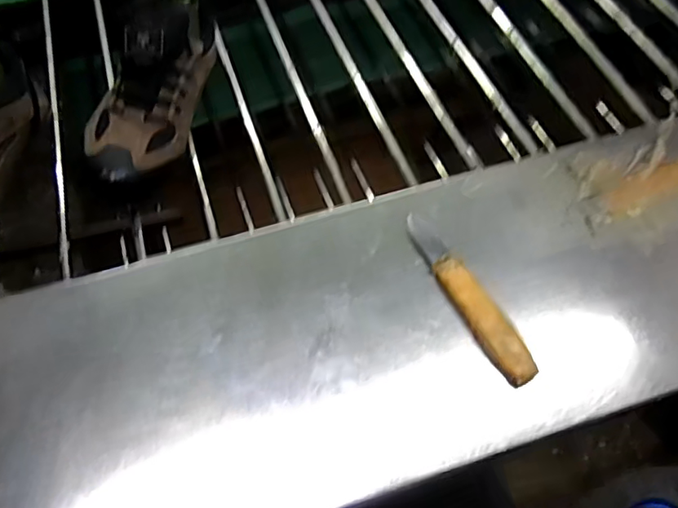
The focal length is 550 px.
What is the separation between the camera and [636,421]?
3.728ft

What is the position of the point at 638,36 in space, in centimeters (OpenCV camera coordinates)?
(36.0, -26.5, 70.6)

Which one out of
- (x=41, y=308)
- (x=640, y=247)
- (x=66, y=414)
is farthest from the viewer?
(x=640, y=247)

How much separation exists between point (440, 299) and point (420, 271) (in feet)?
0.095

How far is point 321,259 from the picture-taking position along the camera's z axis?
0.466 m

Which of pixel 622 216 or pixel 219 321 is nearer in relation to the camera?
pixel 219 321

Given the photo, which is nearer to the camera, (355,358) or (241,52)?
(355,358)

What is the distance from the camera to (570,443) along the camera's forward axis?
1.088m

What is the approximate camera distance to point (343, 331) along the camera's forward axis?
447mm

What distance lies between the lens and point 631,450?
1.110 meters

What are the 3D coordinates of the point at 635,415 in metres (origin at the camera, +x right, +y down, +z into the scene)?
(0.561, 0.308, 1.137)

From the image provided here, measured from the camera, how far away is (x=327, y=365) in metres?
0.432

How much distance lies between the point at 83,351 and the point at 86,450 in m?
0.075

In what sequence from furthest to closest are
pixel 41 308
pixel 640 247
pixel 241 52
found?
pixel 241 52 > pixel 640 247 > pixel 41 308

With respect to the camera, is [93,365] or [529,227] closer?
[93,365]

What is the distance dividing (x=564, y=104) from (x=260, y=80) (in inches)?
25.38

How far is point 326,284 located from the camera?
1.515 feet

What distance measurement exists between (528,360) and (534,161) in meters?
0.214

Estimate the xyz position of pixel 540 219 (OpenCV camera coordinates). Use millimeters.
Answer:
(179, -31, 519)

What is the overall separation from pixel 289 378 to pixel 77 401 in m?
0.159

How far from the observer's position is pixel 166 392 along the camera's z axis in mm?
412

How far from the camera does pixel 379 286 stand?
46.9cm

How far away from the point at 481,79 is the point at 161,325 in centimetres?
46.8
